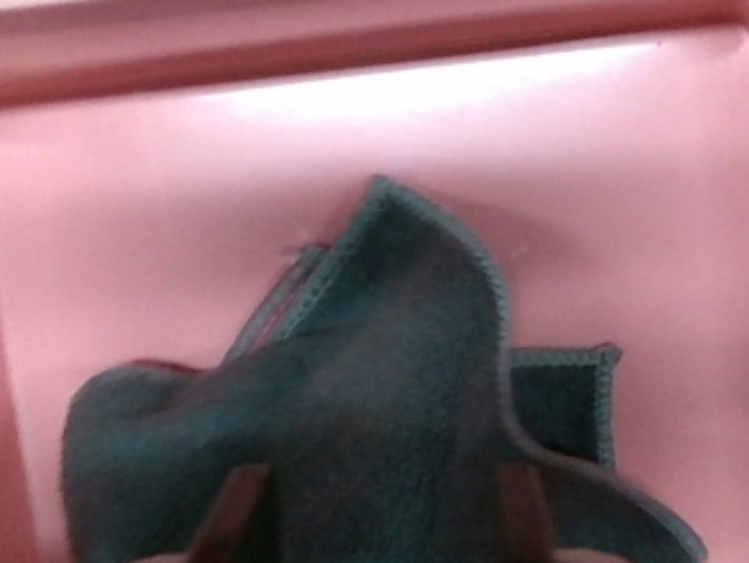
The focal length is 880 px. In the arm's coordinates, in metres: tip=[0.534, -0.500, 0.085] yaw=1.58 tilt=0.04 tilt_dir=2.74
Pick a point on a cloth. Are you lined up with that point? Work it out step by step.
Cloth: at (371, 389)
Where the gripper would land: (391, 437)
Gap right in the image ≈ -0.005 m
Gap up in the image ≈ 0.008 m
Image right, in the arm's axes = (cos(yaw), sin(yaw)) = (cos(1.58), sin(1.58)) = (-0.009, 1.000)
Image up, in the arm's axes = (-sin(yaw), cos(yaw)) = (-1.000, -0.009)
Move = gap right · image right + gap up · image up = -0.005 · (-0.009, 1.000) + 0.008 · (-1.000, -0.009) = (-0.008, -0.005) m
Goal = tip + move = (0.534, -0.500) + (-0.008, -0.005) = (0.526, -0.505) m
Distance to move = √((-0.008)² + (-0.005)²) = 0.009 m
Lined up (within 0.02 m)? 0.009 < 0.02, so yes
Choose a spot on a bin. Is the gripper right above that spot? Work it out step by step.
Bin: at (734, 132)
Where the gripper would land: (391, 437)
Gap right in the image ≈ 0.097 m
Gap up in the image ≈ 0.068 m
Image right, in the arm's axes = (cos(yaw), sin(yaw)) = (cos(1.58), sin(1.58)) = (-0.009, 1.000)
Image up, in the arm's axes = (-sin(yaw), cos(yaw)) = (-1.000, -0.009)
Move = gap right · image right + gap up · image up = 0.097 · (-0.009, 1.000) + 0.068 · (-1.000, -0.009) = (-0.069, 0.096) m
Goal = tip + move = (0.534, -0.500) + (-0.069, 0.096) = (0.465, -0.404) m
Distance to move = √((-0.069)² + 0.096²) = 0.118 m
Lined up (within 0.02 m)? 0.118 ≥ 0.02, so no
